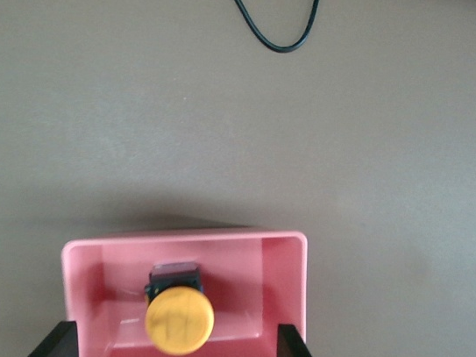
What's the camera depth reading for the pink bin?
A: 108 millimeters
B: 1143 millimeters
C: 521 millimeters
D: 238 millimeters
D
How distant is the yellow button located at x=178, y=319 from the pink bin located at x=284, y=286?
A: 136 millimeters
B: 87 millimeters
B
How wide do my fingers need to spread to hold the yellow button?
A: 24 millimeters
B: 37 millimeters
B
